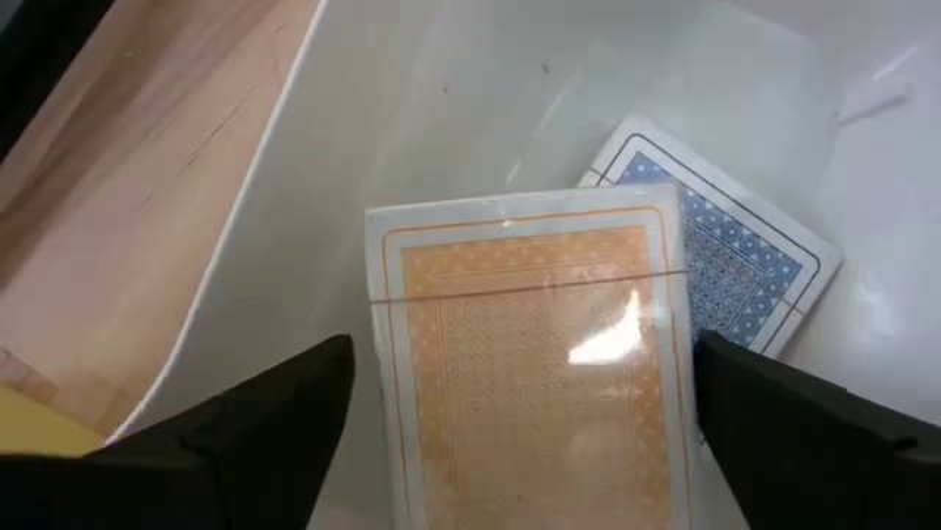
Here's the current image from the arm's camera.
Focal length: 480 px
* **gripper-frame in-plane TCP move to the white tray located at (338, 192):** Left 4.8 centimetres, up 3.0 centimetres
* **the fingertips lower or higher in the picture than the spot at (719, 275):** Lower
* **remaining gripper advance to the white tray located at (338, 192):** 3.5 centimetres
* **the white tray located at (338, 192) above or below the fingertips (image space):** Above
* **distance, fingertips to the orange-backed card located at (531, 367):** 1.5 centimetres
